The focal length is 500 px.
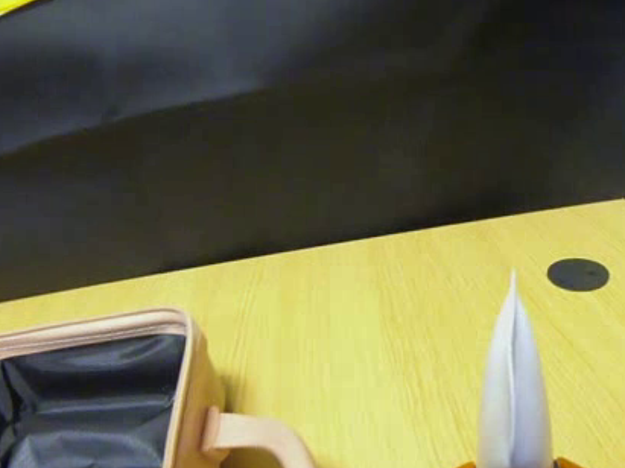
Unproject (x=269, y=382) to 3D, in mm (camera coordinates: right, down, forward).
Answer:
(-37, 115, 331)

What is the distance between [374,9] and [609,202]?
33.2cm

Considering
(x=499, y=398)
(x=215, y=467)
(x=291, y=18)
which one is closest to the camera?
(x=499, y=398)

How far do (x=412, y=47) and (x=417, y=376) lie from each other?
303 millimetres

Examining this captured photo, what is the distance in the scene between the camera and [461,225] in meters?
0.457

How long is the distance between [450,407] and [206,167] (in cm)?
31.2

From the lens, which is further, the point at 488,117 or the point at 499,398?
the point at 488,117

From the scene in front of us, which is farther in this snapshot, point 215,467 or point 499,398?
point 215,467

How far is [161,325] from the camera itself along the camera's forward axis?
0.953 feet

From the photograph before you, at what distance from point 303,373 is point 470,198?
0.257 meters

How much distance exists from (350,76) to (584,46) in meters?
0.225

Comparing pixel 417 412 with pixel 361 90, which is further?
pixel 361 90

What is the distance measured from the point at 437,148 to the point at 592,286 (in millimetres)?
203

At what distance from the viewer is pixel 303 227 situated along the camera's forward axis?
0.474 m

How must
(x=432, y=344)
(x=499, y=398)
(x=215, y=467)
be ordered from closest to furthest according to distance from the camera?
(x=499, y=398), (x=215, y=467), (x=432, y=344)

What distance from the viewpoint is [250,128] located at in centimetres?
42.2

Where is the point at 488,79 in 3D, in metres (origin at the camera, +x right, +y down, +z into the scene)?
(0.149, -0.162, 0.398)

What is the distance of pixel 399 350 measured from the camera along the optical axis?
324 millimetres

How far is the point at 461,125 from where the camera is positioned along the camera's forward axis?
0.421 meters

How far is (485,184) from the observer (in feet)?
1.475

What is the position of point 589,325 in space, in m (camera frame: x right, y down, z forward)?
(0.189, 0.075, 0.289)

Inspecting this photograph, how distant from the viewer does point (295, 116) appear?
418 mm

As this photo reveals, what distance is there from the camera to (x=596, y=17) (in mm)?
361
